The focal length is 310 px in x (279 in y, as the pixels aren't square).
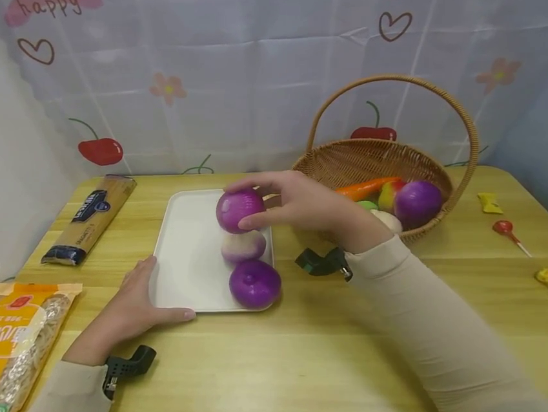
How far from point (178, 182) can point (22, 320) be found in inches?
16.48

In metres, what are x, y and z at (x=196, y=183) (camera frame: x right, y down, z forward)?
(-0.188, -0.062, 0.734)

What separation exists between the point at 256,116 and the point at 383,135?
0.907 feet

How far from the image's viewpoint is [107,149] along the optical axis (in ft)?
2.219

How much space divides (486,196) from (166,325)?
2.179ft

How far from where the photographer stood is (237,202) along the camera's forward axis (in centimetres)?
41.0

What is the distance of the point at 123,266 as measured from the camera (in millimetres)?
555

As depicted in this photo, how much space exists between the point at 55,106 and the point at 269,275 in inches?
22.28

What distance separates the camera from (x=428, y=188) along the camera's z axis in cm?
51.5

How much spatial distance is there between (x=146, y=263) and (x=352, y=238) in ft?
1.140

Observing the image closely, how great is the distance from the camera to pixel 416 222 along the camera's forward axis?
527 mm

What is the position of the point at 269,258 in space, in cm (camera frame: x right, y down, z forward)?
(-0.9, 10.2, 55.2)

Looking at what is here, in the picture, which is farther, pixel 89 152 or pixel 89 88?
pixel 89 152

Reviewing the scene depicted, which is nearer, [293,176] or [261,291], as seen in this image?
[293,176]

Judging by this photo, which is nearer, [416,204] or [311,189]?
[311,189]

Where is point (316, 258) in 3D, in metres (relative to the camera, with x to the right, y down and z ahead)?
(0.051, 0.072, 0.390)

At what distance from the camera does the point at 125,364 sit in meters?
0.386

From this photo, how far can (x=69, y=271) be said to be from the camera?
0.535 m

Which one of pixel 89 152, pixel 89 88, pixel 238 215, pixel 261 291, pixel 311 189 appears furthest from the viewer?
pixel 89 152

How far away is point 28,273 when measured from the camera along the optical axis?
53.3 cm

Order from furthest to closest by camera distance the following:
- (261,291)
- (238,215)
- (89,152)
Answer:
(89,152)
(261,291)
(238,215)

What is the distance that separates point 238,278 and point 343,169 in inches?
13.61

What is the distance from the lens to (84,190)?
67.1 centimetres
